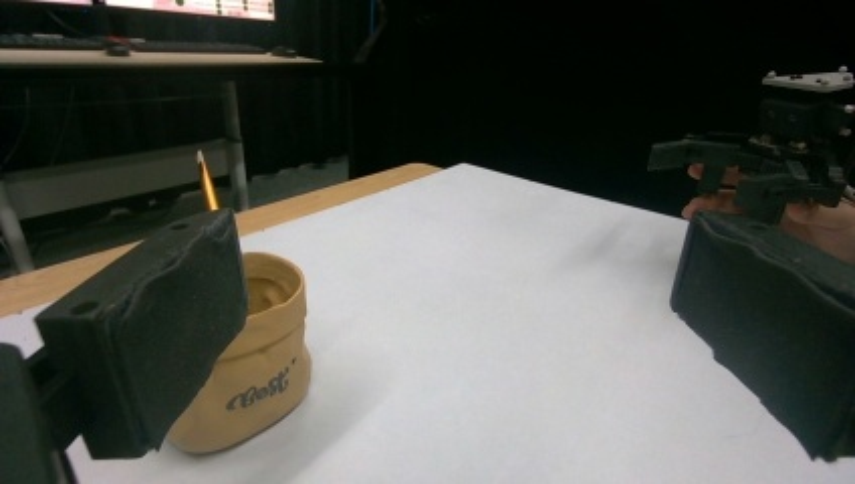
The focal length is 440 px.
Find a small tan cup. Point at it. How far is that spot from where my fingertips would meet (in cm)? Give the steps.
Where the fingertips would meet: at (466, 250), depth ≈ 11.2 cm
Small tan cup: at (253, 390), depth ≈ 21.6 cm
Forward = object depth - fingertip depth = 21.6 - 11.2 = 10.4 cm
Right of the fingertips ≈ -9.6 cm
Down from the fingertips ≈ 7.1 cm
Total distance = √(forward² + right² + down²) = √(10.4² + (-9.6)² + 7.1²) = 15.8 cm
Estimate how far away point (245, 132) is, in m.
2.295
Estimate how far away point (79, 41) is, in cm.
125.0
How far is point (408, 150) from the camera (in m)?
1.431
